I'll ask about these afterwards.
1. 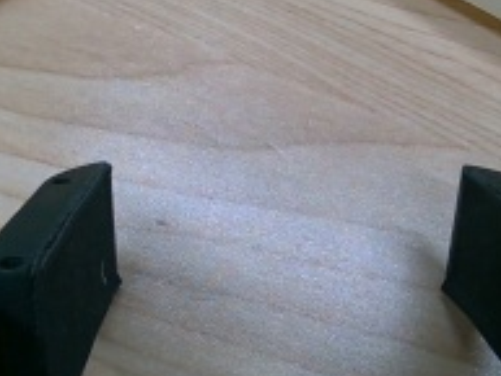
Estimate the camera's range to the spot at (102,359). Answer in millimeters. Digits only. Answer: 99
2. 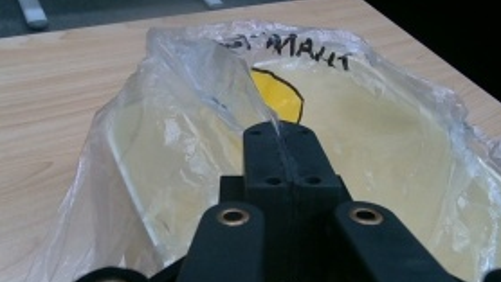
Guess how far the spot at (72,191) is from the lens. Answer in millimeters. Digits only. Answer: 279
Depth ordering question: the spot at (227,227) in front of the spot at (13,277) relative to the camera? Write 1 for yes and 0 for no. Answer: 1
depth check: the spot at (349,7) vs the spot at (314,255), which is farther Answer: spot at (349,7)
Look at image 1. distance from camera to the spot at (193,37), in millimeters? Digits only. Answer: 134
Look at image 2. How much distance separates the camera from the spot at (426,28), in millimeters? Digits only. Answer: 1195
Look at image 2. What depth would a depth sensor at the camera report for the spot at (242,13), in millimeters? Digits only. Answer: 522
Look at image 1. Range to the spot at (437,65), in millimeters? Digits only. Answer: 132
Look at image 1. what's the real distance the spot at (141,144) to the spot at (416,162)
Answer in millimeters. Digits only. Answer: 58
